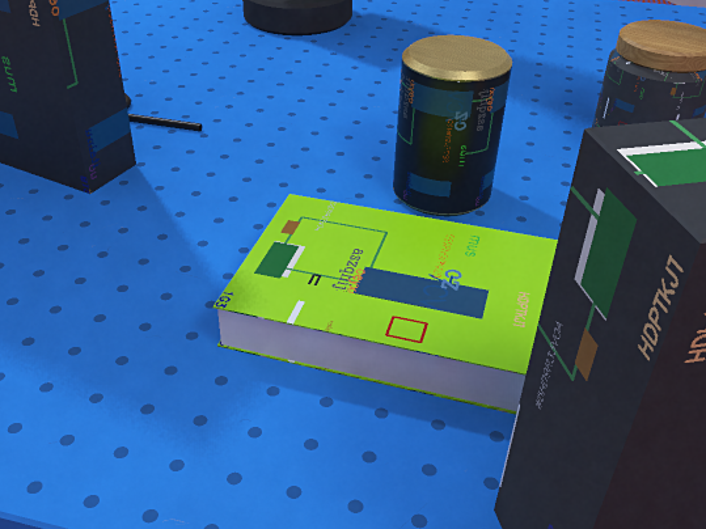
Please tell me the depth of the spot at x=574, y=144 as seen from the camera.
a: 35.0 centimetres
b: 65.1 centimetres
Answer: b
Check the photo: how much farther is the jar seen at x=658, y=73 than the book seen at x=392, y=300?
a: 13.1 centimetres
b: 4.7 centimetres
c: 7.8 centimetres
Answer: a
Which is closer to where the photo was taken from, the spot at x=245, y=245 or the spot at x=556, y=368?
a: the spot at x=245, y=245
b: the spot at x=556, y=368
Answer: b
